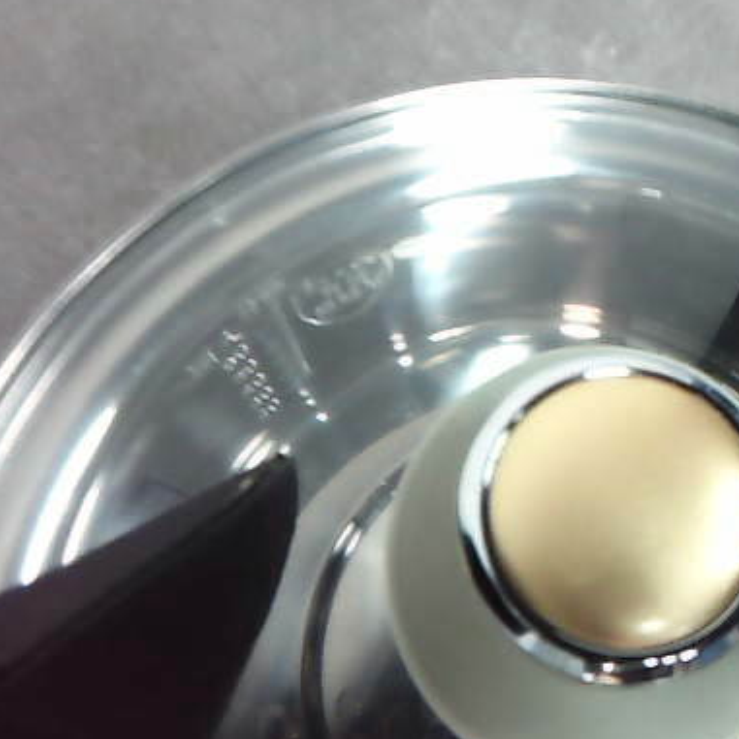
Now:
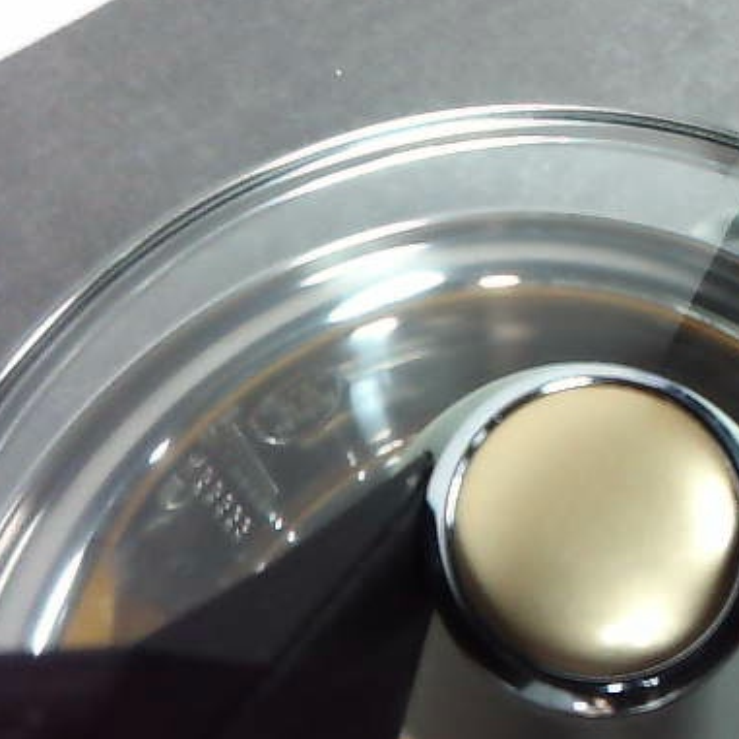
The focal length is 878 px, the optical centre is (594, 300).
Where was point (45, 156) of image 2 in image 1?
out of view
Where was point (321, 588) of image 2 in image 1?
on the gripper
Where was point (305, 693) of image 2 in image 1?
on the gripper
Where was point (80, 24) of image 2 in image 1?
out of view
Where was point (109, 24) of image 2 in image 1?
out of view
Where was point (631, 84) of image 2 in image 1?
out of view
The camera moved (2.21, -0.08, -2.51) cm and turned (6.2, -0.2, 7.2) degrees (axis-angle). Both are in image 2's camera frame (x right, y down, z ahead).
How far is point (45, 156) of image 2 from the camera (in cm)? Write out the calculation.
In image 1: out of view, so can't triangulate
Estimated depth ≈ 44.3 cm
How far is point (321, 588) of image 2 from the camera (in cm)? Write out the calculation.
In image 1: it moves with the camera, so can't triangulate
Estimated depth ≈ 9.0 cm
